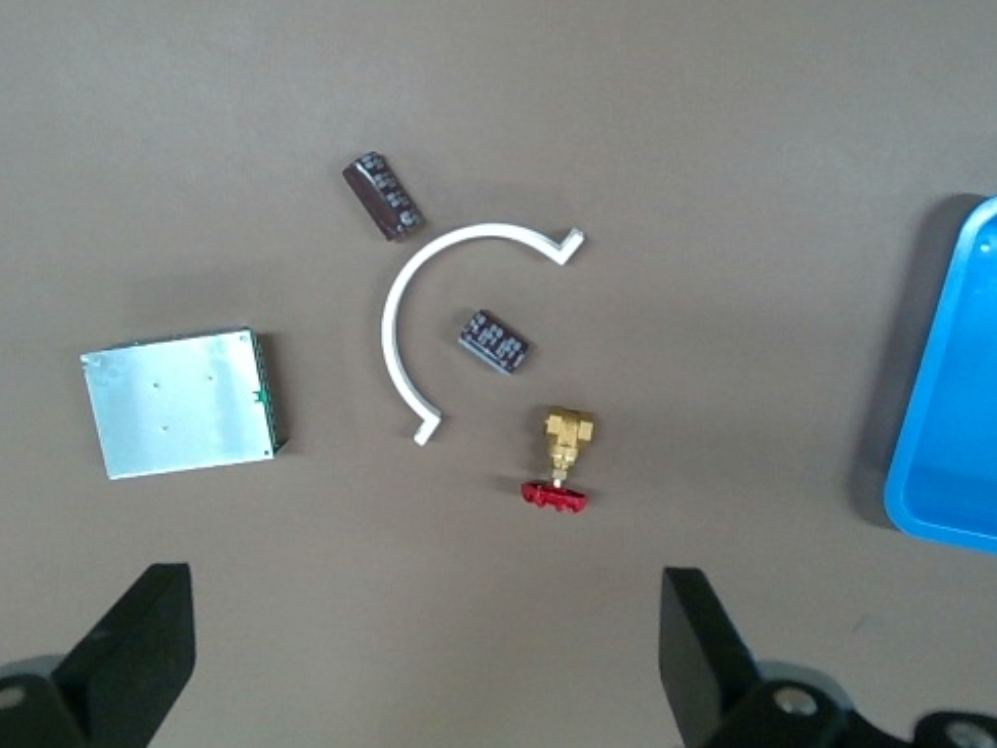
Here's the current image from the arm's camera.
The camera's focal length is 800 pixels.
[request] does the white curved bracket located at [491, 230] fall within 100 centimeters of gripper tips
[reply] Yep
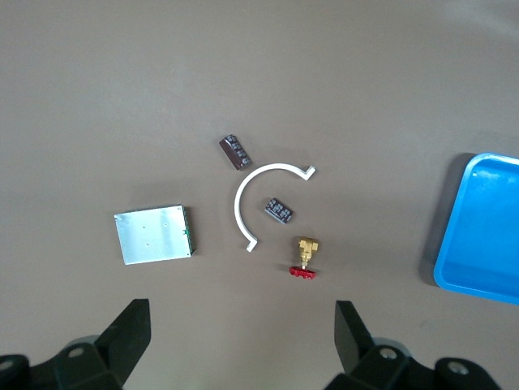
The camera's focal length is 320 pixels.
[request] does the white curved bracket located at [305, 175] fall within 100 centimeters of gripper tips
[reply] Yep
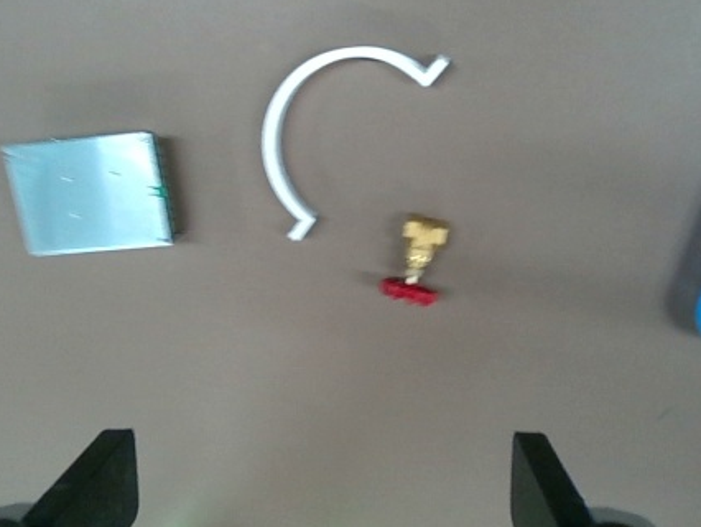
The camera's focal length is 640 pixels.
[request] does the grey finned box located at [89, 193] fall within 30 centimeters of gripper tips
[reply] Nope
